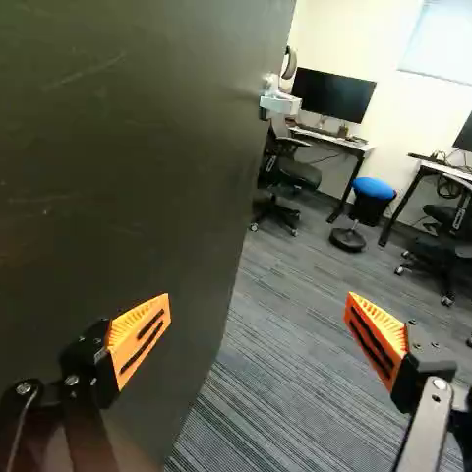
### If the image is revealed gradually from the bottom up, which of the black monitor at (342, 97) or the blue-topped stool at (375, 194) appears last?
the black monitor

### Which way does the black monitor at (342, 97) travel if it's shoved outward, away from the photo's middle, right or left?
right

